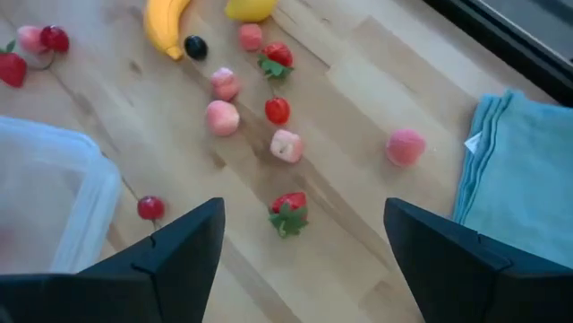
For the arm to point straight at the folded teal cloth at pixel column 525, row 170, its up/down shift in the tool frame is 4.3 cm down.
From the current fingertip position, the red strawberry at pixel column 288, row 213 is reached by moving 0.8 cm to the left, 7.1 cm down and 11.6 cm forward.
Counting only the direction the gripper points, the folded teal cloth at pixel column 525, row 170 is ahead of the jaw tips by 14.1 cm.
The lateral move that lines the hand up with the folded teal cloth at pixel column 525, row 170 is 20.1 cm to the right.
